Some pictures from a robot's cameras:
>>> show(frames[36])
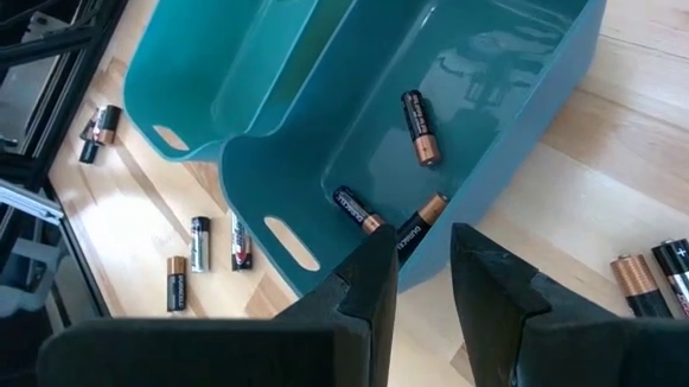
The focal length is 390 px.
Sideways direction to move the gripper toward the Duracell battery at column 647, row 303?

Right

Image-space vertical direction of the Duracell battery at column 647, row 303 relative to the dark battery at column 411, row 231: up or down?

Down

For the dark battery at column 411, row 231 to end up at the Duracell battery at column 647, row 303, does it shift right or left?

Right

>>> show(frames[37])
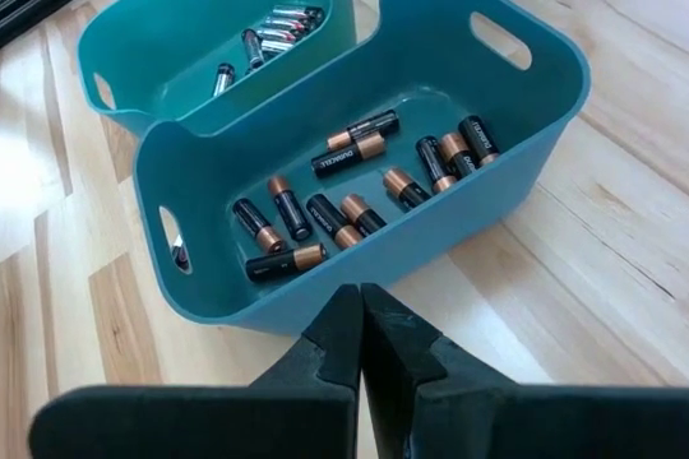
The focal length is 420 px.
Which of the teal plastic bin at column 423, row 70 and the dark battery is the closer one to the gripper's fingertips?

The dark battery

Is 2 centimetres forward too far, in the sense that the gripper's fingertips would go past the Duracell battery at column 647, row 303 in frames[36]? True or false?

False

